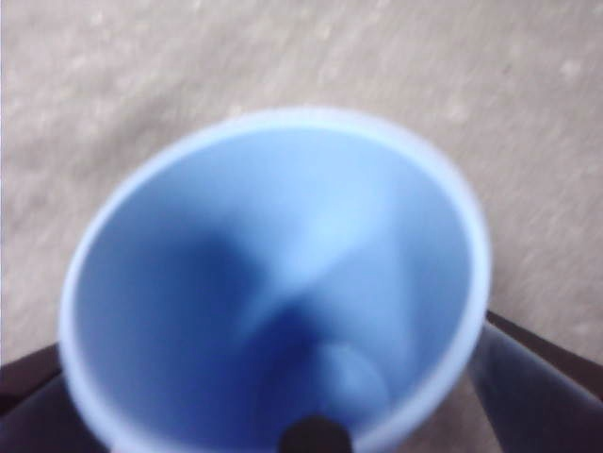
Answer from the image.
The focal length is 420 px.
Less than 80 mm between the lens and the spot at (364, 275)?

no

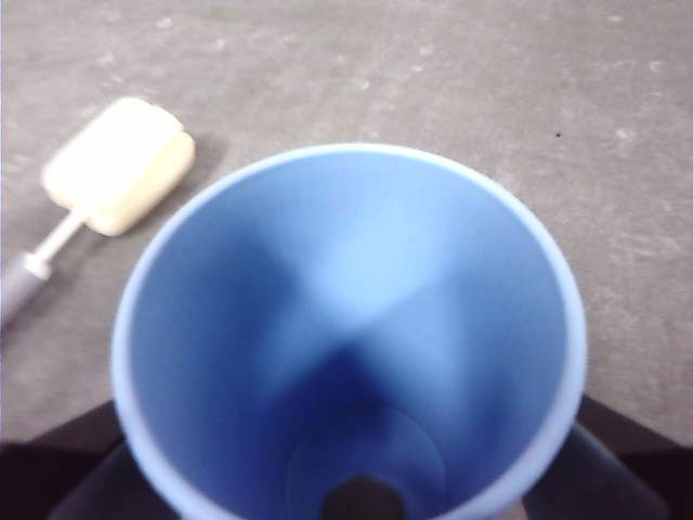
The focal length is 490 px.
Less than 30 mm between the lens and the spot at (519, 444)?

no

